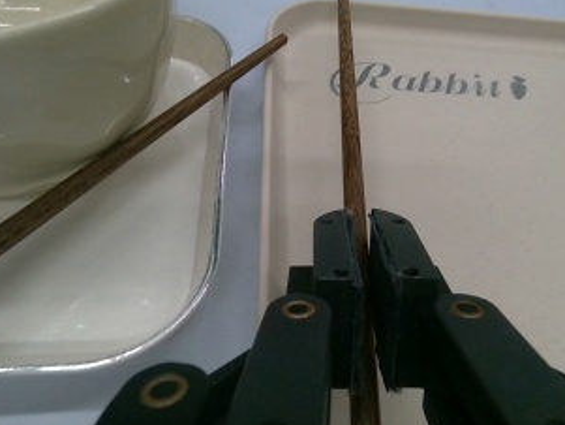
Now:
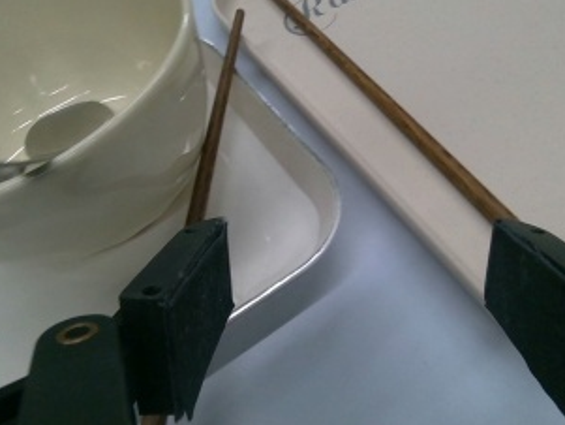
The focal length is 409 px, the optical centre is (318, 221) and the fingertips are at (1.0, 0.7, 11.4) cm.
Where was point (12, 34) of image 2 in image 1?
out of view
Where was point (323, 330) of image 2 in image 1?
out of view
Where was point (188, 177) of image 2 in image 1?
[59, 174]
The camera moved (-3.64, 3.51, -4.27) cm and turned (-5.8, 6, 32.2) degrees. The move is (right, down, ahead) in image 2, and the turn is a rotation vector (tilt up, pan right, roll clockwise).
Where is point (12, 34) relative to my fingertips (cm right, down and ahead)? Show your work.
In image 1: out of view, so can't triangulate
Estimated depth ≈ 16.0 cm
Right of the camera ≈ -12.1 cm
Down from the camera ≈ -7.4 cm
From the fingertips = (right, down, depth) - fingertips = (-12.1, -7.4, 16.0) - (1.0, 0.7, 11.4) = (-13.1, -8.1, 4.6) cm
Between the fingers? no
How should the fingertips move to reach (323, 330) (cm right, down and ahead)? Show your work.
In image 1: out of view, so can't triangulate
Estimated depth ≈ 13.7 cm
Right of the camera = (x - centre x) * depth / focal length = (323 - 318) * 13.7 / 409 = 0.2 cm
Down from the camera = (y - centre y) * depth / focal length = (330 - 221) * 13.7 / 409 = 3.7 cm
From the fingertips = (right, down, depth) - fingertips = (0.2, 3.7, 13.7) - (1.0, 0.7, 11.4) = (-0.8, 3.0, 2.3) cm
Between the fingers? no
